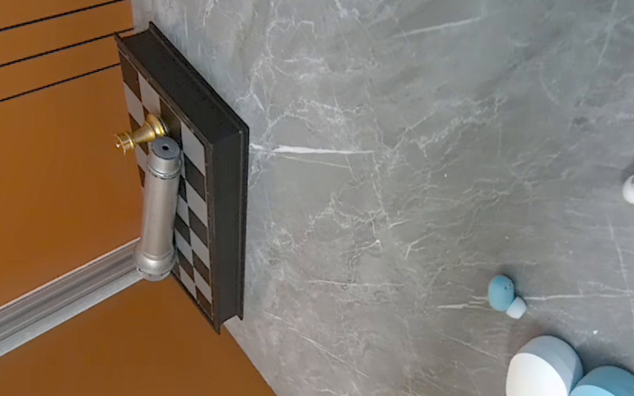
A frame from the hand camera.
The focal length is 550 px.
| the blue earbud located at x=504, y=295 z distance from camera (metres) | 0.320 |
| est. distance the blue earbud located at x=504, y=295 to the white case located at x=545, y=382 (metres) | 0.053 |
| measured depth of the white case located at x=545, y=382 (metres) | 0.297 |
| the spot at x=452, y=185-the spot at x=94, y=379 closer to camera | spot at x=452, y=185 |
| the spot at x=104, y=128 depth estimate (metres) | 0.739 |
